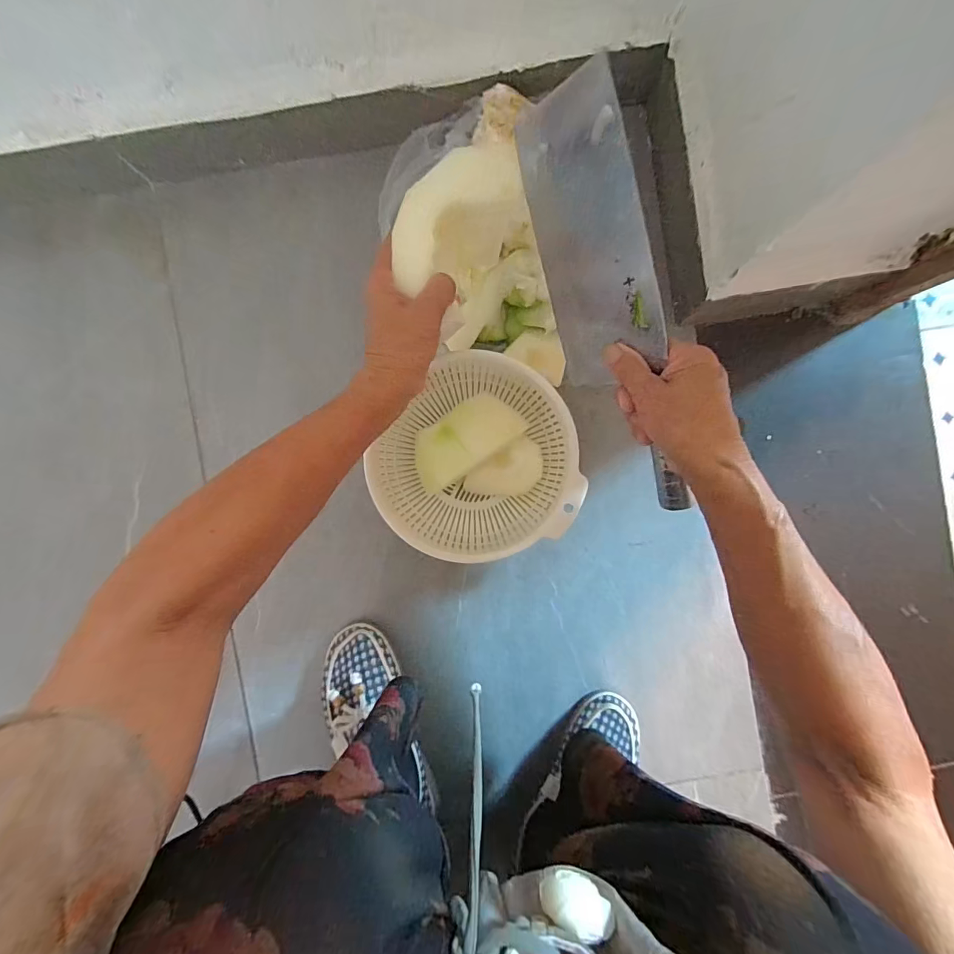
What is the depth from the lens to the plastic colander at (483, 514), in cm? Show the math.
Opposite edges: (365, 479), (587, 479)
Real size parallel to the image plane ≈ 24.3 cm
Size in pixels = 587 − 365 = 222 px
Focal length ≈ 430 px
Distance = focal length × real size / size in pixels = 430 × 24.3 / 222 = 47.1 cm
